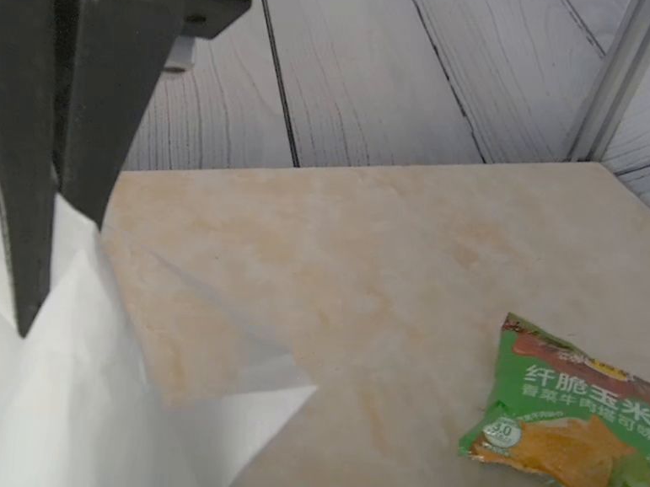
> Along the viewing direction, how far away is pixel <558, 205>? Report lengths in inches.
25.9 inches.
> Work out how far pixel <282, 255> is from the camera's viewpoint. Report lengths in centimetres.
52.2 centimetres.
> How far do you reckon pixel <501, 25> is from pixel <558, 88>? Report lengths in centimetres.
10.6 centimetres.
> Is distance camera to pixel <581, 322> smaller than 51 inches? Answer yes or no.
Yes.
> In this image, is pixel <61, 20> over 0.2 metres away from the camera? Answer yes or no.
No.
